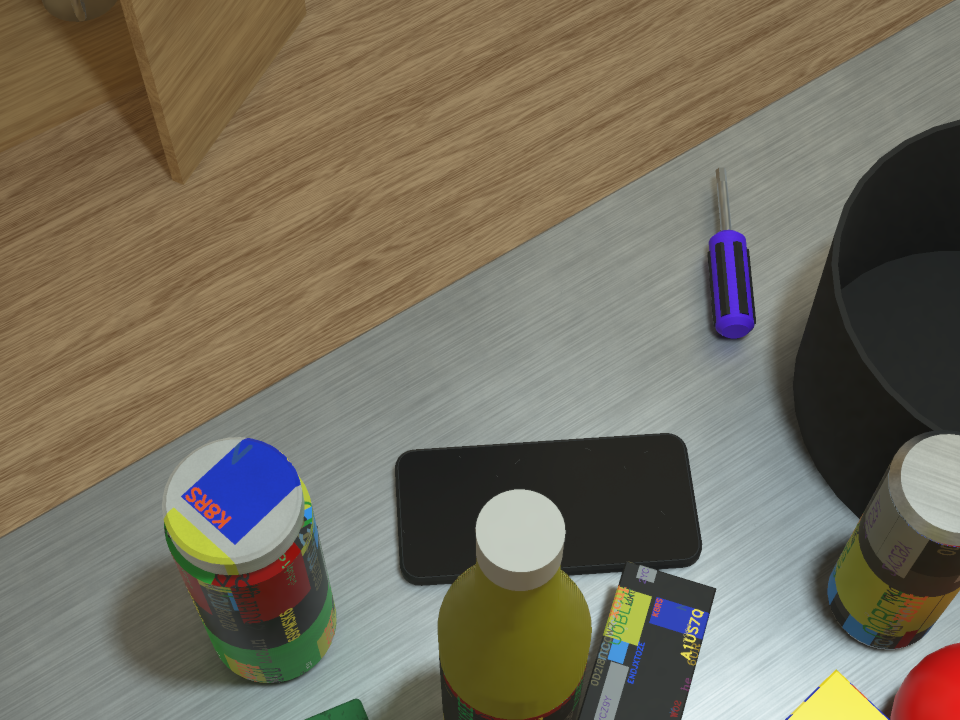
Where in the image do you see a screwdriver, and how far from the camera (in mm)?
[730, 272], 803 mm

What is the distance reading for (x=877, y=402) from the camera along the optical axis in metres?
0.673

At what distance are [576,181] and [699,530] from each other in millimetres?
920

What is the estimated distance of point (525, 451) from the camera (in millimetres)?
764

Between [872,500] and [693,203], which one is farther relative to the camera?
[693,203]

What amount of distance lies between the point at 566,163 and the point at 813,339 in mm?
922

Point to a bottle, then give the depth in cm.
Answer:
(514, 620), 53.2 cm

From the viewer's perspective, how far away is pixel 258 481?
1.971 feet

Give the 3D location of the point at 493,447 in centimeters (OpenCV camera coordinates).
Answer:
(0.7, 4.5, 76.5)

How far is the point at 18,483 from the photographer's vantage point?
4.726 ft

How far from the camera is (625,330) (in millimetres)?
810

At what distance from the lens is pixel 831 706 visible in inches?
20.65

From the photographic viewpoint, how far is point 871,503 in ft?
2.139

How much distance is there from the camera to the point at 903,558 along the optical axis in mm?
634

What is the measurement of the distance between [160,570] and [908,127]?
494 mm

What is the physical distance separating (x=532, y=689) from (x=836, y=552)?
0.797 ft

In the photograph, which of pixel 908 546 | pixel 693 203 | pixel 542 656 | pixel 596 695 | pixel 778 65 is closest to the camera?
pixel 542 656

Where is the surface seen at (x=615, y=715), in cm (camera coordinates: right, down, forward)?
(6.0, 15.8, 66.8)

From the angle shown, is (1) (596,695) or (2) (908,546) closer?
(2) (908,546)
